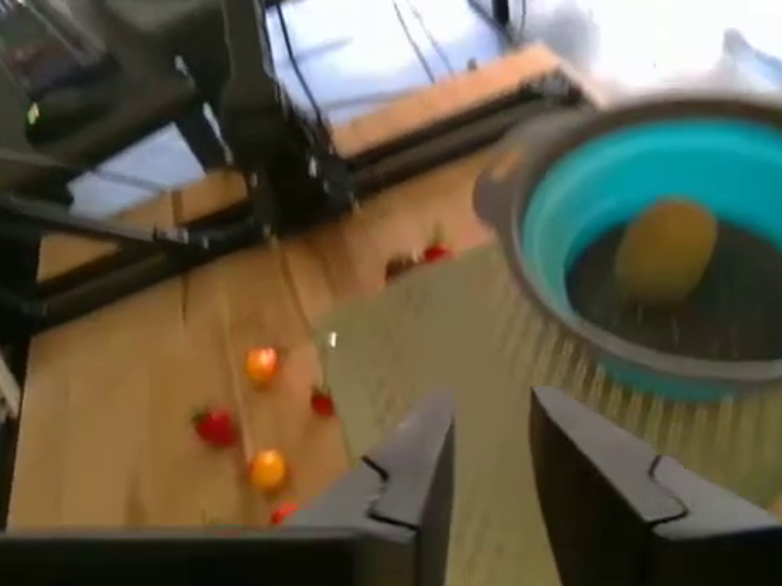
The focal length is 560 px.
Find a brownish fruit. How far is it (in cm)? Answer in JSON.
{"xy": [665, 250], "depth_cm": 30.8}
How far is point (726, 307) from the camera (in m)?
0.312
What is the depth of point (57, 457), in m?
0.541
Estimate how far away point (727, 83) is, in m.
2.037
